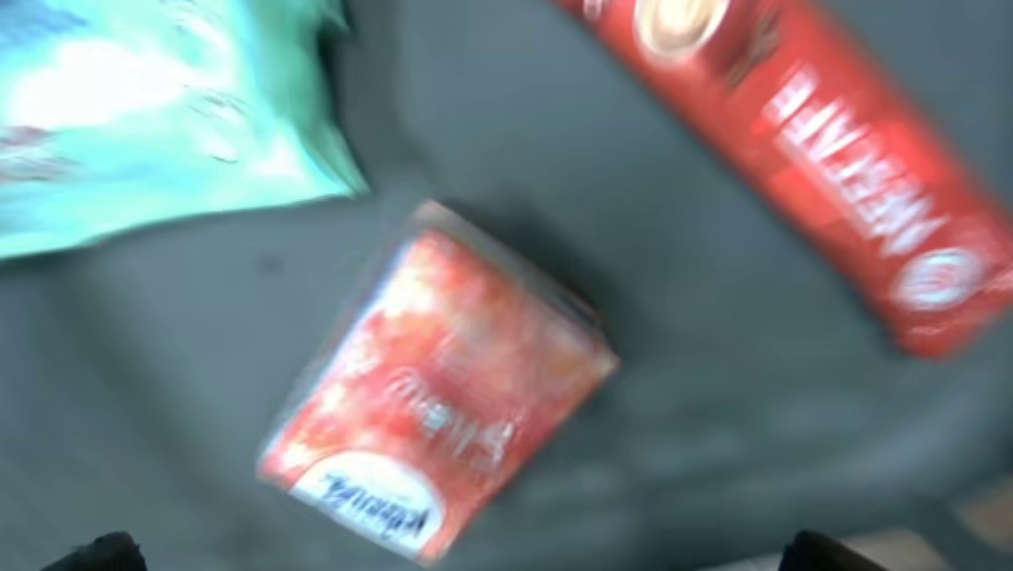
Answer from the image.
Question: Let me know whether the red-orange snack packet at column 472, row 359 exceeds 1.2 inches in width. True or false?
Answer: true

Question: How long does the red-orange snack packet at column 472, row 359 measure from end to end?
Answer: It's about 2.9 inches long.

